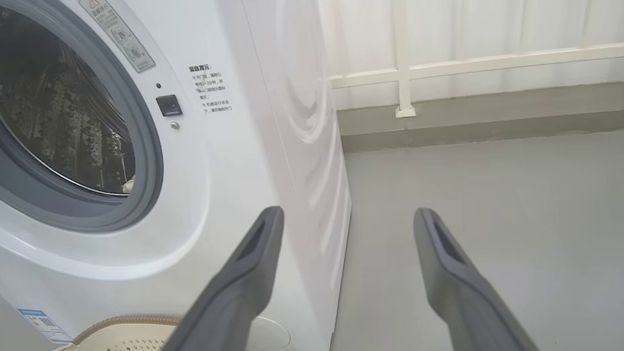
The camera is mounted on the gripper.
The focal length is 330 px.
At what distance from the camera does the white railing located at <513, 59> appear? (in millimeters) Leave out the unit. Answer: 1125
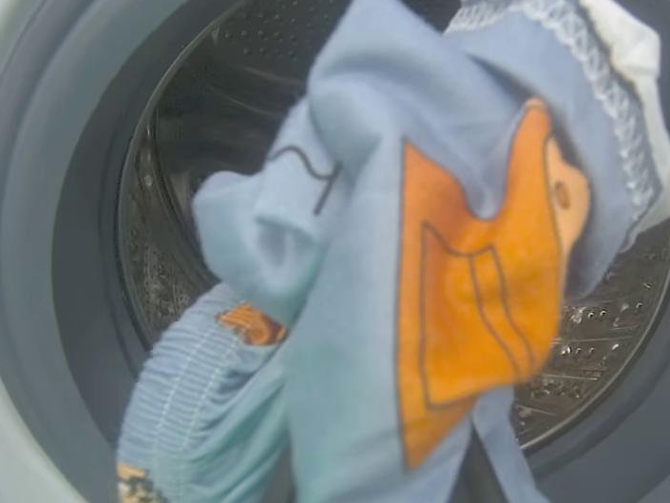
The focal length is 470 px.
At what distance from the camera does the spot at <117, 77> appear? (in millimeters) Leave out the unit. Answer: 150
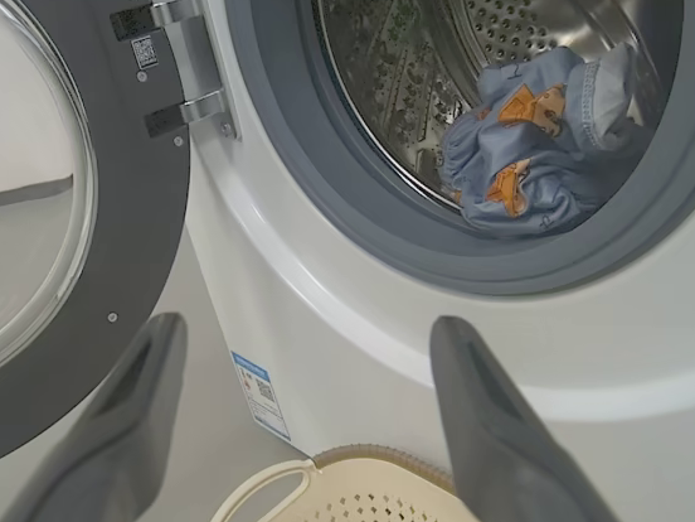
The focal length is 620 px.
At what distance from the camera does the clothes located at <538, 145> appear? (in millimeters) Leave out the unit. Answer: 411
